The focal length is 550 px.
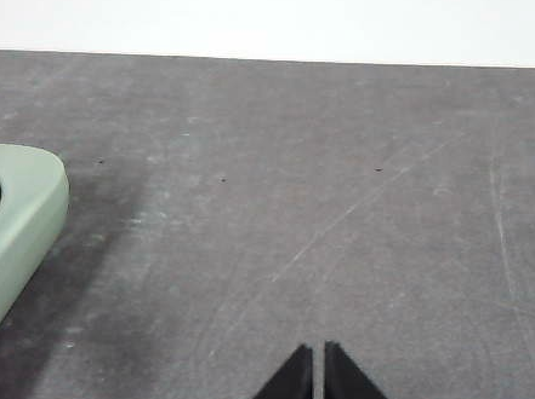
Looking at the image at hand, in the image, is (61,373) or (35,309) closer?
(61,373)

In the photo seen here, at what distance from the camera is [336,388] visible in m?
0.10

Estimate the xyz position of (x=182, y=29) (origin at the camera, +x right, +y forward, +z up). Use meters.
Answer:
(-0.101, 0.689, 0.206)

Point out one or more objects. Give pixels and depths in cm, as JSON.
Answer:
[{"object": "table", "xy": [404, 210], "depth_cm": 39.4}]

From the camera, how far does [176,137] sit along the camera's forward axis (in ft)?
1.63

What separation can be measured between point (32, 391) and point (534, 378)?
23.9cm

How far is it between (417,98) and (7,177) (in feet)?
1.38

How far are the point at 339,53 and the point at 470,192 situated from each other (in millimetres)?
332

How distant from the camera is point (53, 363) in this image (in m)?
0.27

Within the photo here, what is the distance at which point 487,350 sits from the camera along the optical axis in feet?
0.90

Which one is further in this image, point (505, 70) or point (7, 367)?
point (505, 70)

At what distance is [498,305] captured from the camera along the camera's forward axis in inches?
11.93

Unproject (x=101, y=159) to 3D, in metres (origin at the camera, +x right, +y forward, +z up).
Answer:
(-0.133, 0.459, 0.031)

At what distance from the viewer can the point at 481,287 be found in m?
0.32

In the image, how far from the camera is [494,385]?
0.25 meters

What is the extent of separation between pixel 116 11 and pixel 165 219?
0.40 metres

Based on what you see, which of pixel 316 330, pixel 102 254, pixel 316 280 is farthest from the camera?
pixel 102 254

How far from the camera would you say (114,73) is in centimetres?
64.4
